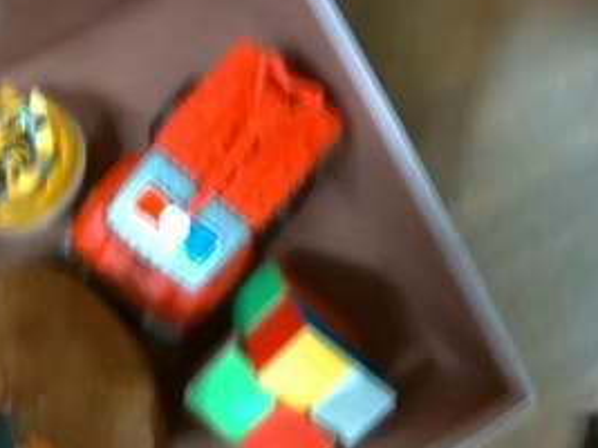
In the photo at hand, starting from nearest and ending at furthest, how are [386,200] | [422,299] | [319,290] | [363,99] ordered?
[363,99] < [386,200] < [422,299] < [319,290]

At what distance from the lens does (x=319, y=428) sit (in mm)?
248

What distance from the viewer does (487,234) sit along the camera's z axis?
322 mm

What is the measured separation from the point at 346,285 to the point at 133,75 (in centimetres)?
12.4

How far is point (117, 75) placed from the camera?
0.970 ft

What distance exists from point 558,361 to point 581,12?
16.1 centimetres

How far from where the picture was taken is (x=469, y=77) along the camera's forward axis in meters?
0.323

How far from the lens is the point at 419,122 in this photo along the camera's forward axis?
12.52 inches

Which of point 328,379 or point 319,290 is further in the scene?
point 319,290

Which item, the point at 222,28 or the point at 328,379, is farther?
the point at 222,28

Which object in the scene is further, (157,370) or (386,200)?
(157,370)

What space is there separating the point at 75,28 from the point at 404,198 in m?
0.148

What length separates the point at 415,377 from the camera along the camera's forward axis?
298 mm

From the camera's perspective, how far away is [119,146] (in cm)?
29.5

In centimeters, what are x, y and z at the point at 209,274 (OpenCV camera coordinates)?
(-2.9, 1.6, 23.6)

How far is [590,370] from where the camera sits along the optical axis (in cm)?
32.9

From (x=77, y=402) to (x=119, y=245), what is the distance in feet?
0.177

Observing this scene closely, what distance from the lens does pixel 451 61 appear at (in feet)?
1.054

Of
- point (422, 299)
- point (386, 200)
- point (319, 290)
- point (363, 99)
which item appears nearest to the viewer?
point (363, 99)

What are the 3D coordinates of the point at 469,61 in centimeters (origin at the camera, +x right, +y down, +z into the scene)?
(7.6, -7.3, 32.3)

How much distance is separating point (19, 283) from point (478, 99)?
0.677 feet

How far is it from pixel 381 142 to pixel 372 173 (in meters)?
0.027

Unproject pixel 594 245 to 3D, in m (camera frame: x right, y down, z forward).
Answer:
(0.135, 0.010, 0.331)
